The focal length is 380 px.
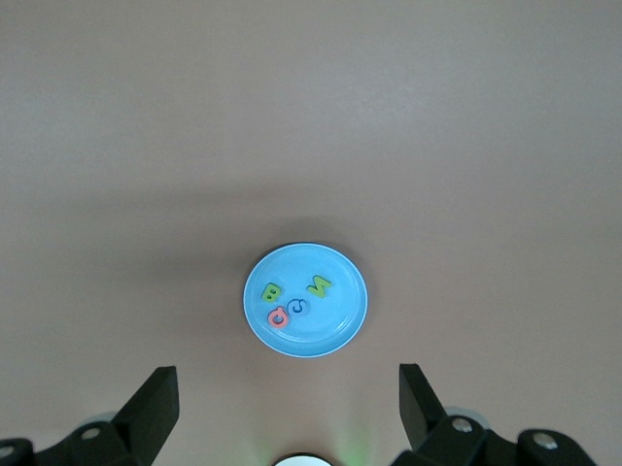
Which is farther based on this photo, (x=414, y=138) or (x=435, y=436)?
(x=414, y=138)

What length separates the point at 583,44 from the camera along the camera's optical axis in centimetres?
53.0

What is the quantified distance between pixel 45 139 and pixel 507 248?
0.738m

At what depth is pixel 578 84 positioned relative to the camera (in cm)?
54.3

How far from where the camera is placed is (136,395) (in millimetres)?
122

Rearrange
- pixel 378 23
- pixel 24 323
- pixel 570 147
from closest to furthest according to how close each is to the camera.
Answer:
pixel 378 23 < pixel 570 147 < pixel 24 323

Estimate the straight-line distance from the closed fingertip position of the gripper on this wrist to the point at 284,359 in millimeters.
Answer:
517

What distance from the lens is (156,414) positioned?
0.129 m

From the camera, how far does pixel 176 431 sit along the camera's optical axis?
0.691m

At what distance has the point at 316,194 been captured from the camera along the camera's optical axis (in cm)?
58.3

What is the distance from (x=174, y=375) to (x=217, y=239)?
0.464 meters

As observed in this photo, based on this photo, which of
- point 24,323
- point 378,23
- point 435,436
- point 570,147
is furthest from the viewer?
point 24,323

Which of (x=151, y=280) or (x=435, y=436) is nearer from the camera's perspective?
(x=435, y=436)

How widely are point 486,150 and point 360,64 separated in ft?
0.753

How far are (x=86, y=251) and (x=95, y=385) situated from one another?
0.826 ft

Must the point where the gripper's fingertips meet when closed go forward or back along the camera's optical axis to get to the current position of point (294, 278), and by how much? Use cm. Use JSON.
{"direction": "forward", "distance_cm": 44.7}

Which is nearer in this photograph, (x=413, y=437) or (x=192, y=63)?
(x=413, y=437)

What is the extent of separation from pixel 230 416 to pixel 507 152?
64.9cm

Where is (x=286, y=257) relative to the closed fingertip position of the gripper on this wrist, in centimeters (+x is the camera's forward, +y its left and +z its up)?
(43.6, 3.2, 2.3)

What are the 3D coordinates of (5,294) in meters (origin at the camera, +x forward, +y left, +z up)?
(0.623, 0.514, -0.101)

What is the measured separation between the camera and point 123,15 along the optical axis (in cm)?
52.0

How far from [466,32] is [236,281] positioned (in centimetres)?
50.7

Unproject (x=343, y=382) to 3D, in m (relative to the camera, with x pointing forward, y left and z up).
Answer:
(0.665, -0.054, -0.262)

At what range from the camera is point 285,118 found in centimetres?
55.5

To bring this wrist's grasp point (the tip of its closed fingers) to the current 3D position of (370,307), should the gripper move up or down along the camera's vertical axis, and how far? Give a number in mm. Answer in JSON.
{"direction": "down", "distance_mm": 62}

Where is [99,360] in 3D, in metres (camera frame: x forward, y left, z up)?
(0.654, 0.374, -0.221)

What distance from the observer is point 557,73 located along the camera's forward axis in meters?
0.540
